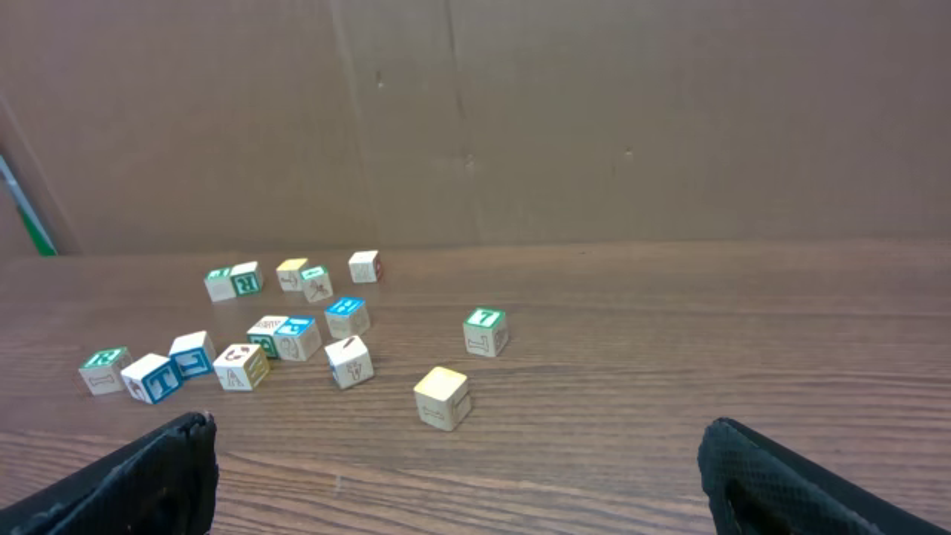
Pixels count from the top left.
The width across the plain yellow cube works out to 1.5 in.
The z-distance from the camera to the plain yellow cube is 13.4 in.
